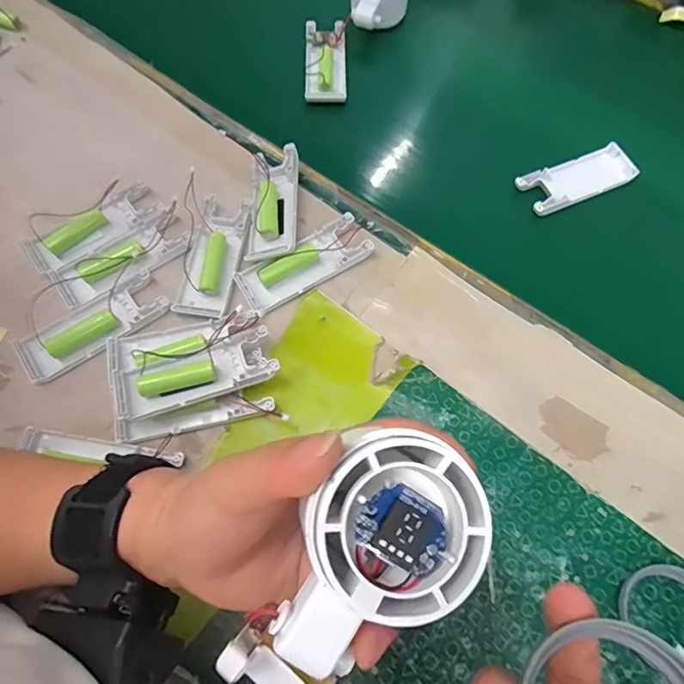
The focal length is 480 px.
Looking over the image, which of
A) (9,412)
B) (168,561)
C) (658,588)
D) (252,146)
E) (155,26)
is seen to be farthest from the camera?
(155,26)

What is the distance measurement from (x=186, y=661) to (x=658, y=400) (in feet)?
1.148

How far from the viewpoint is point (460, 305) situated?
1.211 feet

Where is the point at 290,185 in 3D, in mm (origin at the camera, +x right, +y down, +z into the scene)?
(-42, -128, 390)

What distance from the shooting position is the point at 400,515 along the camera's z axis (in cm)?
14.3

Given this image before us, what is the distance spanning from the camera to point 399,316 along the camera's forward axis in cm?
36.3

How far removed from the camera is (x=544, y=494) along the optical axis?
0.316 metres

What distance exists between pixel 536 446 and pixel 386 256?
0.177 metres

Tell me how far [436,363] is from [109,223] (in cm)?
28.5

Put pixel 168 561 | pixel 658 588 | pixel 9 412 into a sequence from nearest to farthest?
pixel 168 561, pixel 658 588, pixel 9 412

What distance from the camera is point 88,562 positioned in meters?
0.206

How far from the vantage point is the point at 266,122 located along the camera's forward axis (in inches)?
54.69

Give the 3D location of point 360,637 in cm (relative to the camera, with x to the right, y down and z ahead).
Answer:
(0.6, 9.6, 15.6)

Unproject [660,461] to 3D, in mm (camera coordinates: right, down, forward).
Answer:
(215, 81, 324)

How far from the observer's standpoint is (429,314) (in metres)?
0.365

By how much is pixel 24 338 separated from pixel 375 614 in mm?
328

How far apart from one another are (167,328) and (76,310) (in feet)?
0.228

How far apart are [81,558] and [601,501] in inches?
11.89

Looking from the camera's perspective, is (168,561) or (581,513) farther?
(581,513)

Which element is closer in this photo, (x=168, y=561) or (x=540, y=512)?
(x=168, y=561)

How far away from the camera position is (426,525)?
0.145 meters

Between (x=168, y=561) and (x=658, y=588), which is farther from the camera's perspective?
(x=658, y=588)

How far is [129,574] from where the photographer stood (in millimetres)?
209
